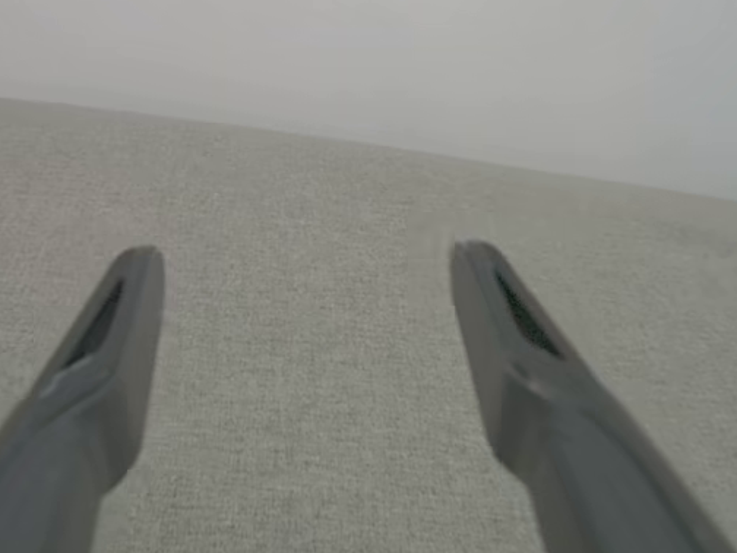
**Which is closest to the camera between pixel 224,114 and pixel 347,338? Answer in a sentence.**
Pixel 347,338 is closer to the camera.

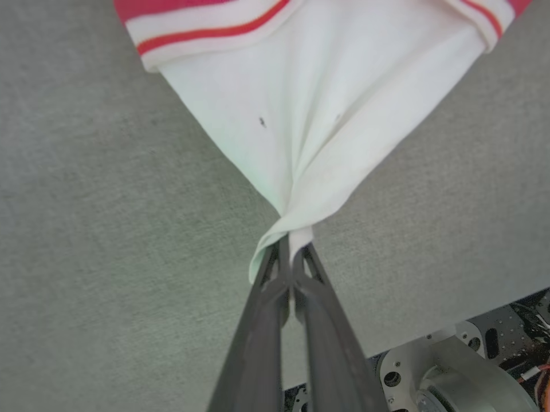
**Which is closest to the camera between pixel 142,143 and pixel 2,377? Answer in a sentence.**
Pixel 142,143 is closer to the camera.

